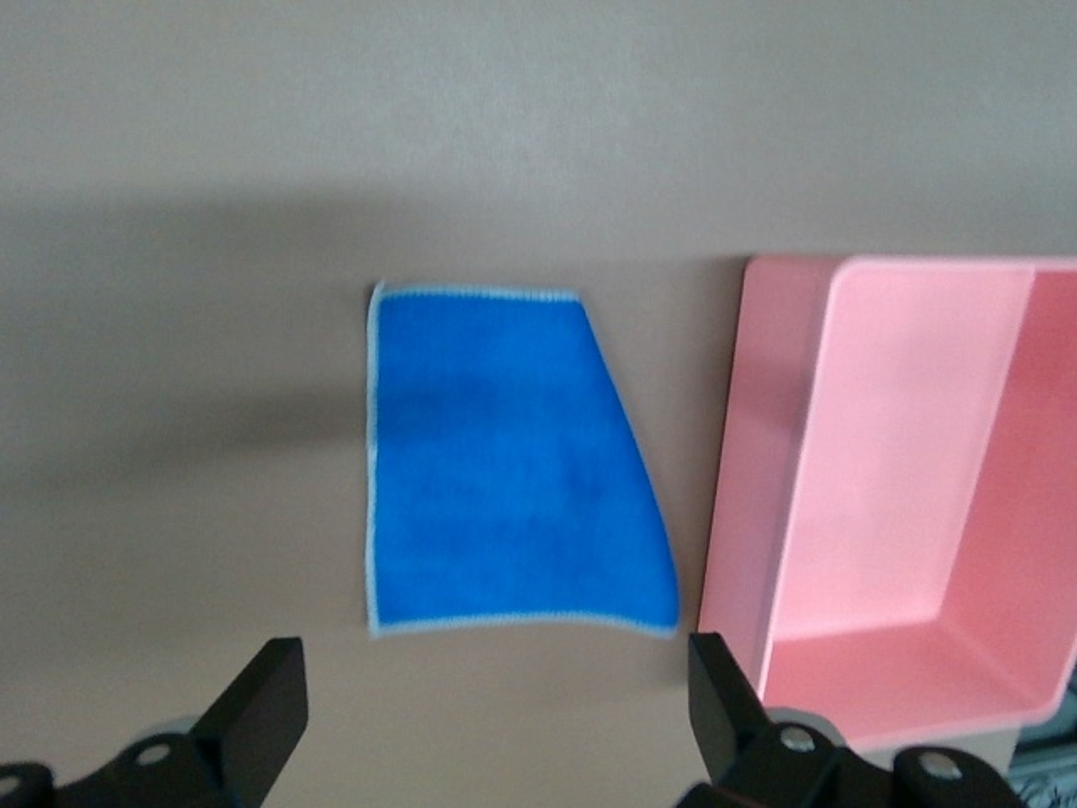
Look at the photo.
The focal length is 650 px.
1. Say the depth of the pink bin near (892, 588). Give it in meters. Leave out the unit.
0.52
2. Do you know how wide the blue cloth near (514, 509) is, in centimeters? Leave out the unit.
18
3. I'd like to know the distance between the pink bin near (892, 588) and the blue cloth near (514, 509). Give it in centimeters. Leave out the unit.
33
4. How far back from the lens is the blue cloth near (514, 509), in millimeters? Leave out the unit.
429
